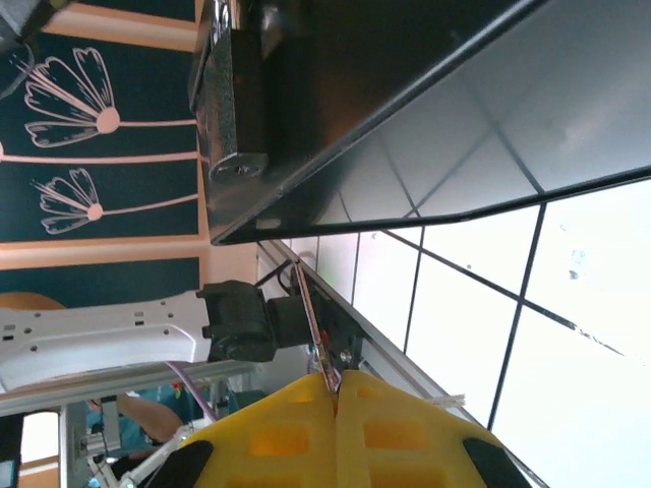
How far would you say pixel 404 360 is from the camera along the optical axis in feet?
1.168

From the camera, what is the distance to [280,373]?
2.231 ft

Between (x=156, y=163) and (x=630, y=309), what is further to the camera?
(x=156, y=163)

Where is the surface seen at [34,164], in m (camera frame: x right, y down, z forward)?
(-0.438, -0.126, 0.598)

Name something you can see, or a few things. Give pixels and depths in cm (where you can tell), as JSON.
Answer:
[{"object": "padlock", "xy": [234, 97], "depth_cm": 9.2}, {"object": "thin key", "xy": [313, 325]}]

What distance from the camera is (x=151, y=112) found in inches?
25.18

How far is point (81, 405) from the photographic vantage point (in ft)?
2.675

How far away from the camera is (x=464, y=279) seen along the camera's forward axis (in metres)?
0.285

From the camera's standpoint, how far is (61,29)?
22.17 inches

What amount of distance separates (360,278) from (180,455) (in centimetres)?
36.5

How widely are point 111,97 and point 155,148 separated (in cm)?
9.6

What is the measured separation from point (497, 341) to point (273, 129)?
0.737 feet

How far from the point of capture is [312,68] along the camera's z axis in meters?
0.079

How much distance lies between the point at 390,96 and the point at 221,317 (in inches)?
15.74

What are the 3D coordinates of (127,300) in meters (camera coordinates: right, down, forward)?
(-0.355, 0.094, 0.718)

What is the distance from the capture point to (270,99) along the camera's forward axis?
0.097 metres

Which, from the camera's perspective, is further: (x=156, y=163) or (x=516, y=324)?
(x=156, y=163)

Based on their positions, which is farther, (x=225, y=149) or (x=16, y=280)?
(x=16, y=280)
